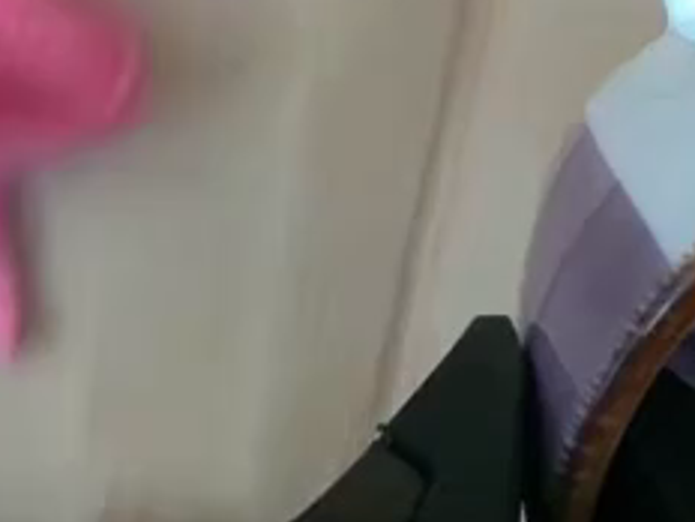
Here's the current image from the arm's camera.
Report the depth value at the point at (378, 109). ~23.4 cm
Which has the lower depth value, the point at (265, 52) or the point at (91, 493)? the point at (265, 52)
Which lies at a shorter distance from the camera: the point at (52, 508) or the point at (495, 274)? the point at (495, 274)
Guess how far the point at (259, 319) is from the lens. ~25.9 cm
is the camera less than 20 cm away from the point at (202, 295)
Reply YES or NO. NO
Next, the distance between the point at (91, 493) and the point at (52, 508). ~1.3 cm
